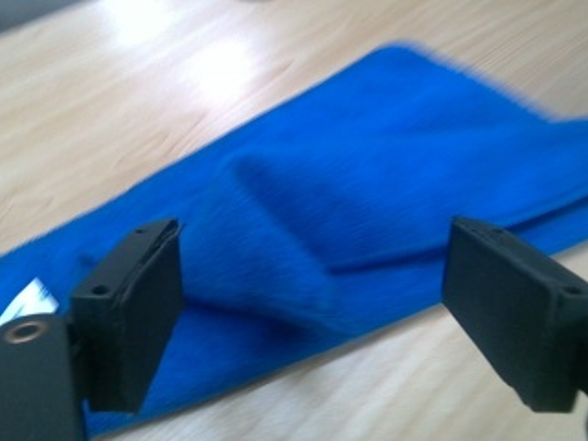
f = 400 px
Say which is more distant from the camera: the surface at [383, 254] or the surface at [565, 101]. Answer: The surface at [565, 101]
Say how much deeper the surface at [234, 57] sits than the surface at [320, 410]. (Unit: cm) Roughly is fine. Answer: 13 cm
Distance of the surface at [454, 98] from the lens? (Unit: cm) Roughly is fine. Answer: 24 cm
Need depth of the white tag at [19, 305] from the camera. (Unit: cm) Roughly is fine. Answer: 16 cm
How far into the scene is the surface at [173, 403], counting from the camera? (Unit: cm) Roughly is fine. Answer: 14 cm
